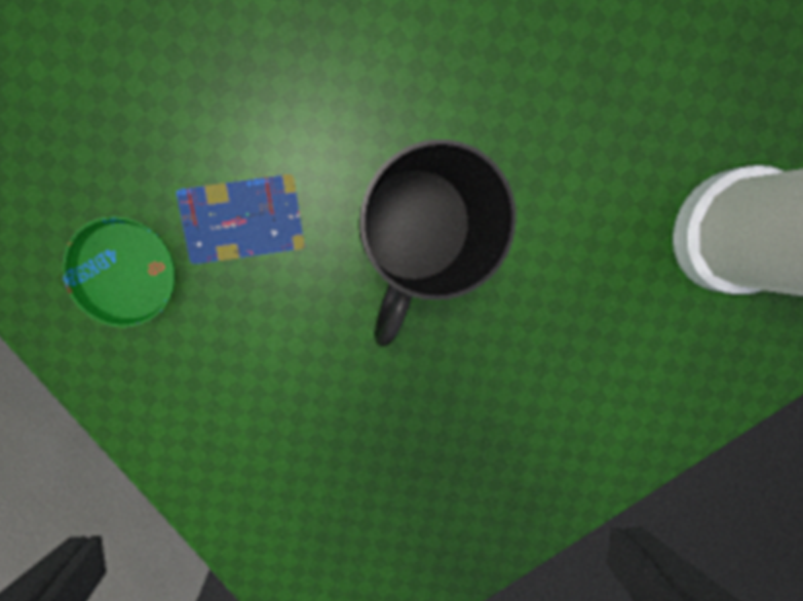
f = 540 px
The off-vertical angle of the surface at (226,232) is 90 degrees.
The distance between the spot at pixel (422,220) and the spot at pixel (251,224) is 0.125 m.
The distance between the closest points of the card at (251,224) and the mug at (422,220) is 0.042 m.
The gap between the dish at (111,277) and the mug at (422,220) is 0.135 m.
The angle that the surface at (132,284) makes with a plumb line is 90 degrees.
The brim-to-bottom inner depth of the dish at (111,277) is 0.013 m.
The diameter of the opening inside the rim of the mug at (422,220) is 0.080 m.
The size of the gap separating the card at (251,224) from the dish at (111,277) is 0.012 m.
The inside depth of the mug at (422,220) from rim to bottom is 0.105 m.
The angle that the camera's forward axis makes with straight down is 9 degrees.
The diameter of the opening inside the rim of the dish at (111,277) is 0.076 m.
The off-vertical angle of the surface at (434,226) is 90 degrees.
